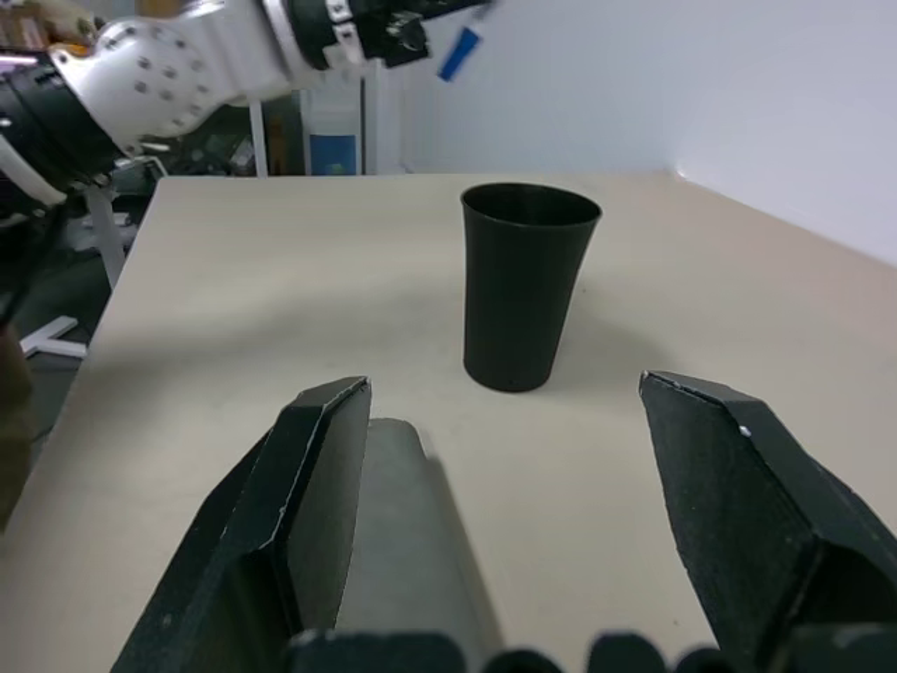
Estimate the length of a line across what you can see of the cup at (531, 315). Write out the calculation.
Physical span ≈ 12.9 cm
Edges: (531, 184), (531, 390)
Span in pixels = 390 − 184 = 206 px
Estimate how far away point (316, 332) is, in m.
0.389
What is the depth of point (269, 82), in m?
0.302
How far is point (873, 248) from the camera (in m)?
0.625
